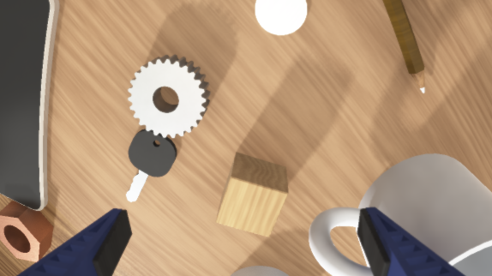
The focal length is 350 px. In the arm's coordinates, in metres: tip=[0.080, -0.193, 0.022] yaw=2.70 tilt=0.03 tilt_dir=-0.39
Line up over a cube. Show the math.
Cube: at (253, 195)
Spot straight below the gripper: (245, 194)
Gap right in the image ≈ 0.004 m
Gap up in the image ≈ 0.001 m
Image right, in the arm's axes = (cos(yaw), sin(yaw)) = (cos(2.70), sin(2.70)) = (-0.904, 0.427)
Image up, in the arm's axes = (-sin(yaw), cos(yaw)) = (-0.427, -0.904)
Move = gap right · image right + gap up · image up = 0.004 · (-0.904, 0.427) + 0.001 · (-0.427, -0.904) = (-0.004, 0.001) m
Goal = tip + move = (0.080, -0.193) + (-0.004, 0.001) = (0.076, -0.192) m
Distance to move = √((-0.004)² + 0.001²) = 0.004 m
Lined up before the move (within 0.02 m)? 0.004 < 0.02, so yes
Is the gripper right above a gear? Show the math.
Gear: at (162, 110)
Spot straight below the gripper: (245, 194)
Gap right in the image ≈ -0.041 m
Gap up in the image ≈ 0.037 m
Image right, in the arm's axes = (cos(yaw), sin(yaw)) = (cos(2.70), sin(2.70)) = (-0.904, 0.427)
Image up, in the arm's axes = (-sin(yaw), cos(yaw)) = (-0.427, -0.904)
Move = gap right · image right + gap up · image up = -0.041 · (-0.904, 0.427) + 0.037 · (-0.427, -0.904) = (0.021, -0.051) m
Goal = tip + move = (0.080, -0.193) + (0.021, -0.051) = (0.101, -0.244) m
Distance to move = √(0.021² + (-0.051)²) = 0.055 m
Lined up (within 0.02 m)? 0.055 ≥ 0.02, so no
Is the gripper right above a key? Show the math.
Key: at (149, 159)
Spot straight below the gripper: (245, 194)
Gap right in the image ≈ -0.054 m
Gap up in the image ≈ 0.005 m
Image right, in the arm's axes = (cos(yaw), sin(yaw)) = (cos(2.70), sin(2.70)) = (-0.904, 0.427)
Image up, in the arm's axes = (-sin(yaw), cos(yaw)) = (-0.427, -0.904)
Move = gap right · image right + gap up · image up = -0.054 · (-0.904, 0.427) + 0.005 · (-0.427, -0.904) = (0.047, -0.028) m
Goal = tip + move = (0.080, -0.193) + (0.047, -0.028) = (0.127, -0.221) m
Distance to move = √(0.047² + (-0.028)²) = 0.055 m
Lined up (within 0.02 m)? 0.055 ≥ 0.02, so no
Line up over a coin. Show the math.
Coin: at (280, 9)
Spot straight below the gripper: (245, 194)
Gap right in the image ≈ 0.017 m
Gap up in the image ≈ 0.084 m
Image right, in the arm's axes = (cos(yaw), sin(yaw)) = (cos(2.70), sin(2.70)) = (-0.904, 0.427)
Image up, in the arm's axes = (-sin(yaw), cos(yaw)) = (-0.427, -0.904)
Move = gap right · image right + gap up · image up = 0.017 · (-0.904, 0.427) + 0.084 · (-0.427, -0.904) = (-0.051, -0.069) m
Goal = tip + move = (0.080, -0.193) + (-0.051, -0.069) = (0.029, -0.262) m
Distance to move = √((-0.051)² + (-0.069)²) = 0.086 m
Lined up before the move (within 0.02 m)? 0.086 ≥ 0.02, so no
